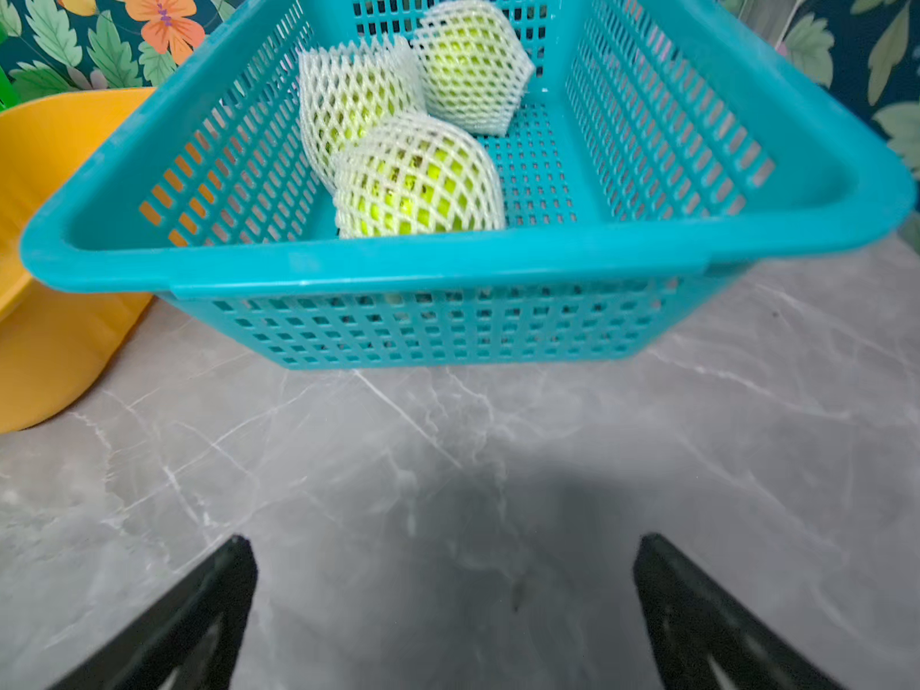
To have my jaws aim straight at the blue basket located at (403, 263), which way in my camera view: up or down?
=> Up
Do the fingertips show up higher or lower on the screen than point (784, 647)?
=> Higher
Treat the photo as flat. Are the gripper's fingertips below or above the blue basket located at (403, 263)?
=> Below
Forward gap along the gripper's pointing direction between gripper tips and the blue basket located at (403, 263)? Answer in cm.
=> 3.7 cm
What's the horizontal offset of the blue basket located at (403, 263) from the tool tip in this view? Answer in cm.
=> 0.9 cm to the left
